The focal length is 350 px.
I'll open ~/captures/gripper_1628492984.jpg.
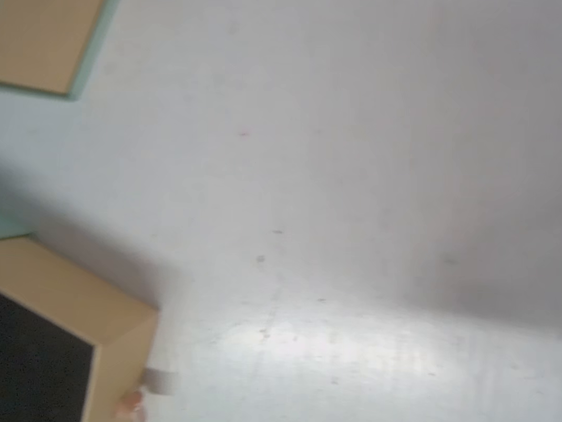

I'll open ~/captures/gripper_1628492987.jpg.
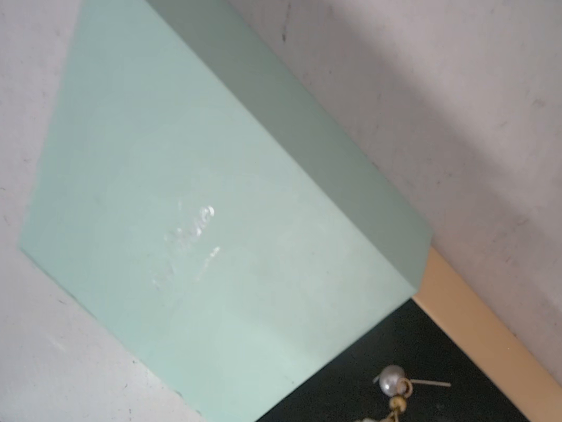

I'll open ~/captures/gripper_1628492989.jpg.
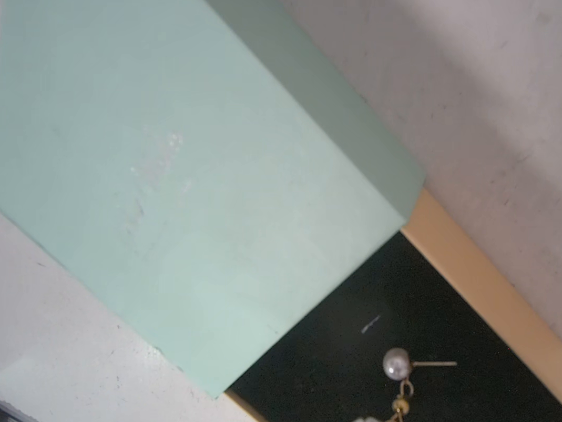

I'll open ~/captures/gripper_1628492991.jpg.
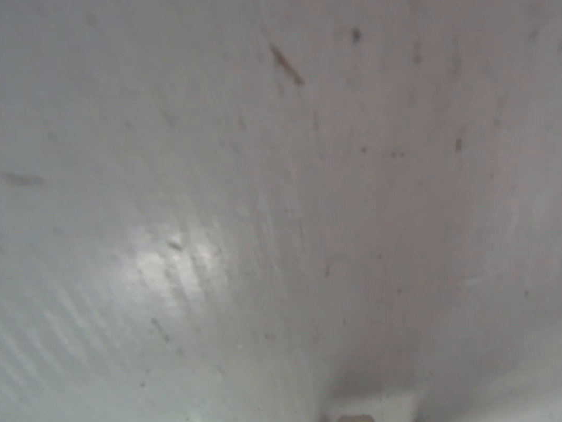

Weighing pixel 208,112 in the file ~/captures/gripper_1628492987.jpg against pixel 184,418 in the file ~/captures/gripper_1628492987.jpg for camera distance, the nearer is pixel 208,112 in the file ~/captures/gripper_1628492987.jpg.
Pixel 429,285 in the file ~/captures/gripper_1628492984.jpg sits 120 mm from the camera.
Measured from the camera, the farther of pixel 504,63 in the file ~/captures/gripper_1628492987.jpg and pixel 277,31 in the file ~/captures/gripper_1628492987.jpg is pixel 277,31 in the file ~/captures/gripper_1628492987.jpg.
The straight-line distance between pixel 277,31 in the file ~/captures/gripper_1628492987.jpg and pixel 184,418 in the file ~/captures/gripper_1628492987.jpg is 175 mm.
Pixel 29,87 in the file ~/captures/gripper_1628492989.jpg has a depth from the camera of 101 mm.
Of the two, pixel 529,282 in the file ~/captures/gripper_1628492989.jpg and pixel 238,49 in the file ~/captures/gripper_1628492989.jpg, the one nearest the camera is pixel 238,49 in the file ~/captures/gripper_1628492989.jpg.
